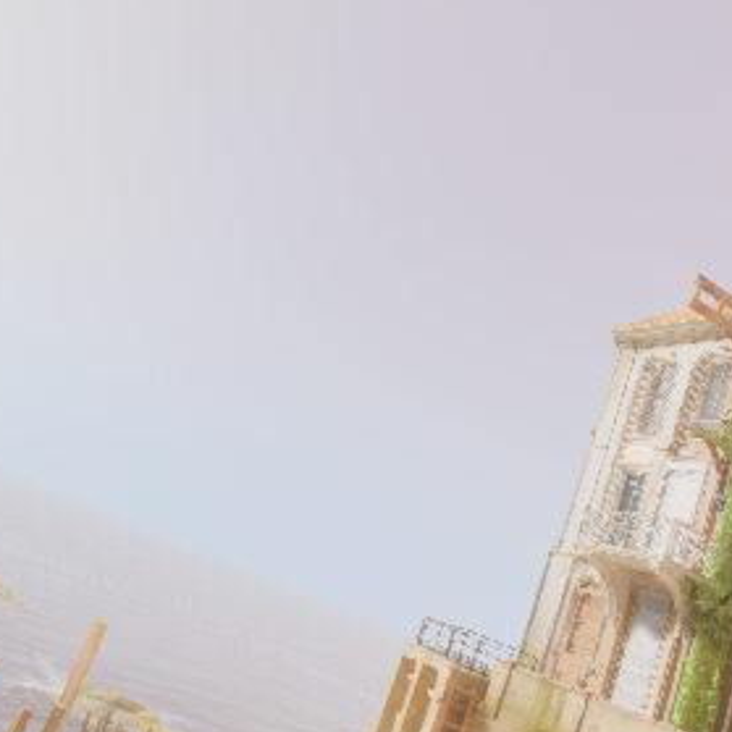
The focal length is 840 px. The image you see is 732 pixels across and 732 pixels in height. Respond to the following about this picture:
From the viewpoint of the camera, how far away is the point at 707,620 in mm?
23589

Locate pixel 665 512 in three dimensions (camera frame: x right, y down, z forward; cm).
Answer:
(907, 457, 2680)

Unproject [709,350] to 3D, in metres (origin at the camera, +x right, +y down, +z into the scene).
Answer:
(10.93, -0.47, 28.19)

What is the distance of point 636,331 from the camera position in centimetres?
3087

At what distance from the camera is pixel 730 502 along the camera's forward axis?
2490cm

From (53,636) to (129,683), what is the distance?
27.6 feet

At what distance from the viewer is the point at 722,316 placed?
84.2ft

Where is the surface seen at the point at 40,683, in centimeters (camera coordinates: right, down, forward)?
(-1663, 1614, 4124)

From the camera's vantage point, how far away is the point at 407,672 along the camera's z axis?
27.9 meters

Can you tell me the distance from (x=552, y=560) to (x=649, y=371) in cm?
740

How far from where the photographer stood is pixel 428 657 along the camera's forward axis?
86.8 ft

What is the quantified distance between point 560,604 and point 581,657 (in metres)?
1.74

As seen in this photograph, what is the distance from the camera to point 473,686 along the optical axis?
2277 cm

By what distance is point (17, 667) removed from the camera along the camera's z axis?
42.4 metres

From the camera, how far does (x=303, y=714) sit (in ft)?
220

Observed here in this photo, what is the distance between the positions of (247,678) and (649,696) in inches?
2242
